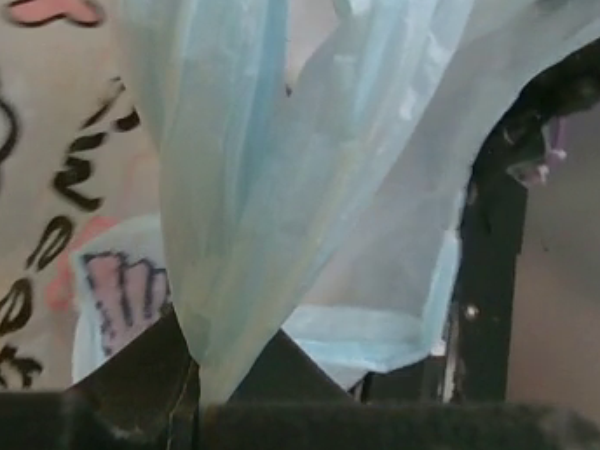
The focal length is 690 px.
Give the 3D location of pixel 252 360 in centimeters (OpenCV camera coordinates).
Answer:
(-0.6, 1.8, 9.1)

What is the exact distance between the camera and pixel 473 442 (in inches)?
1.30

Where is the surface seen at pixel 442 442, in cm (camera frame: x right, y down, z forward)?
(0.7, 1.0, 3.3)

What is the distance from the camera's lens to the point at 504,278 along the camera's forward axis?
56.4 centimetres

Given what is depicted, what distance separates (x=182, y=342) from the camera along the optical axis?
0.096m

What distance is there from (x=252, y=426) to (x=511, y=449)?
1.2 centimetres

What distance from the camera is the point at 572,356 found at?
59.2cm

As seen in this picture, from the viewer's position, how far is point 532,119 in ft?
1.750

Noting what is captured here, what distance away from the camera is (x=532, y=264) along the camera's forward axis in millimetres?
590

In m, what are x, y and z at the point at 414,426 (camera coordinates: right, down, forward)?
(0.005, 0.010, 0.033)

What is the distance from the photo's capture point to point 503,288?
1.841ft

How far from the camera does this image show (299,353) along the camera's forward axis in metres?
0.093

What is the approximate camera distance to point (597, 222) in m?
0.661
